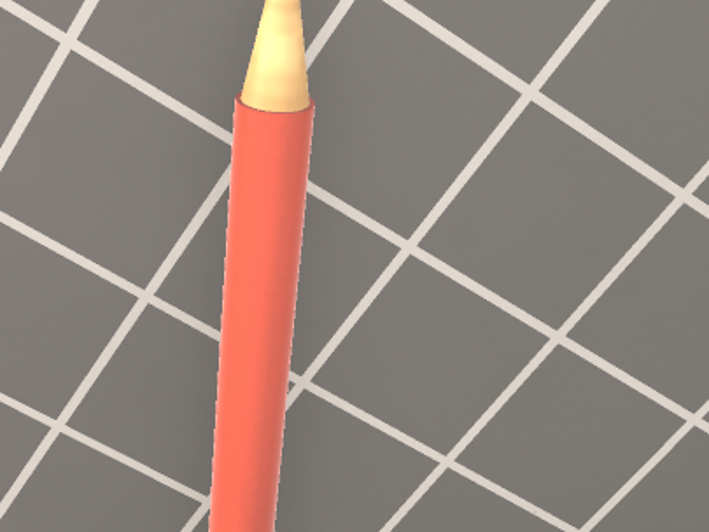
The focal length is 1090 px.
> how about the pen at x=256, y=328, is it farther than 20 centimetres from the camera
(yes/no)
No
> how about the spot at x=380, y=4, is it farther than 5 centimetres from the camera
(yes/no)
Yes
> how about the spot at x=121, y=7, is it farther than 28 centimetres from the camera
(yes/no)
No
